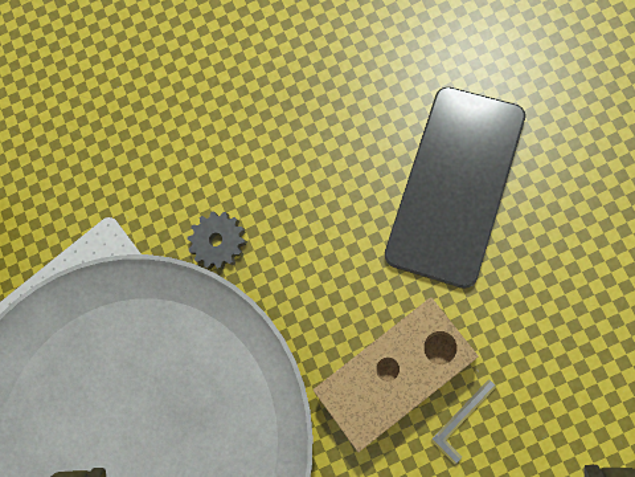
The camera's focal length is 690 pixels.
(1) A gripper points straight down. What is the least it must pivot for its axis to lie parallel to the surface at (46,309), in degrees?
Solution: 51°
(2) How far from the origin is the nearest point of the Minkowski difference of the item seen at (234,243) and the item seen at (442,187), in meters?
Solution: 0.107 m
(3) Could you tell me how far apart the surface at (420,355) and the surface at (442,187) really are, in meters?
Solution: 0.129 m
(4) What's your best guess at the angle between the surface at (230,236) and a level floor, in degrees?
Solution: 0°
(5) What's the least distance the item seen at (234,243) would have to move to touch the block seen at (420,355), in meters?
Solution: 0.116 m
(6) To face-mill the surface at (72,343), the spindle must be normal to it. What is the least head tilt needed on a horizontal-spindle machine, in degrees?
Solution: 90°
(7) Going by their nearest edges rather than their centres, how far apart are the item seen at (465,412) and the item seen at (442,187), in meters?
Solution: 0.067 m
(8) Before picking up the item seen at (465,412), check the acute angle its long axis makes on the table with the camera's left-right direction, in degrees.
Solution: 44°
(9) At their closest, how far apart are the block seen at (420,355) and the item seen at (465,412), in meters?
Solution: 0.017 m
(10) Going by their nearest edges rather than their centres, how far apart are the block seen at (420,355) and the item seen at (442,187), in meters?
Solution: 0.016 m
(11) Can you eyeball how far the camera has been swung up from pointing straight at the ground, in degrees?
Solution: 16°
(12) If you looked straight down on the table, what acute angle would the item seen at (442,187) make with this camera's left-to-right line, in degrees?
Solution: 71°
